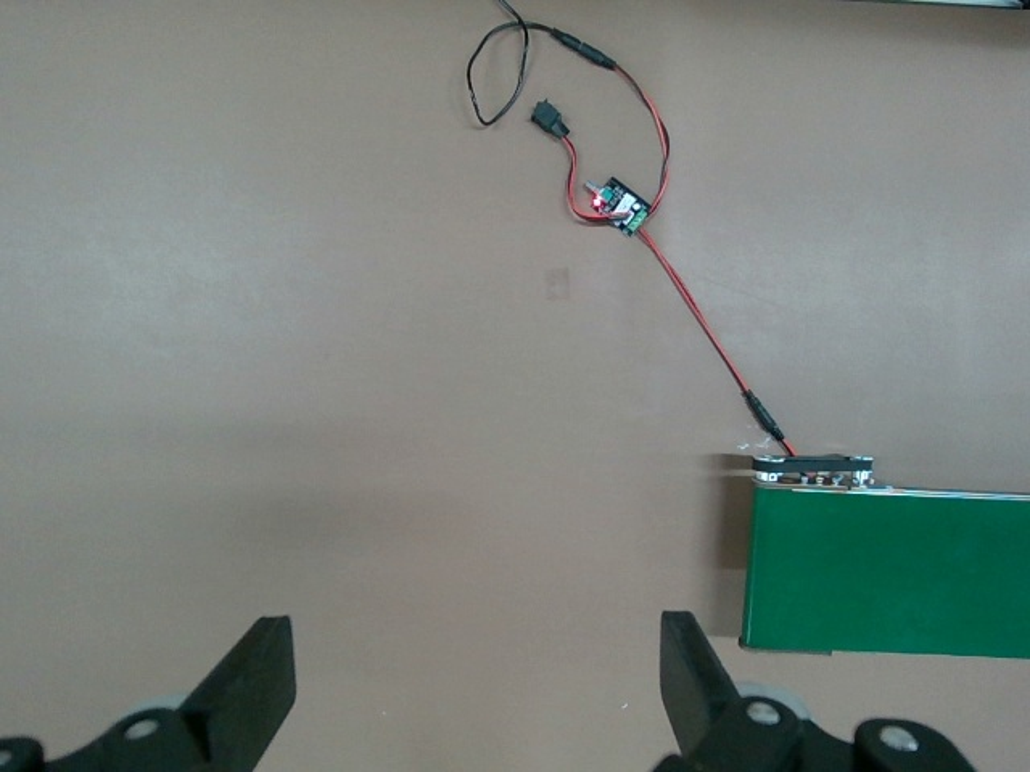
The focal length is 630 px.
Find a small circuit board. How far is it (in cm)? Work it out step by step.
Location: (613, 200)
Edge pixels: (594, 184), (641, 223)
Apparent span = sqrt((641 - 594)**2 + (223 - 184)**2) = 61 px
Real span ~ 5.8 cm
Depth = focal length * real span / apparent span = 630 * 5.8 / 61 = 59.9 cm
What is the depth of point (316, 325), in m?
0.61
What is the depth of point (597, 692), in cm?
64.1
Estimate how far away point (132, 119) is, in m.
0.59
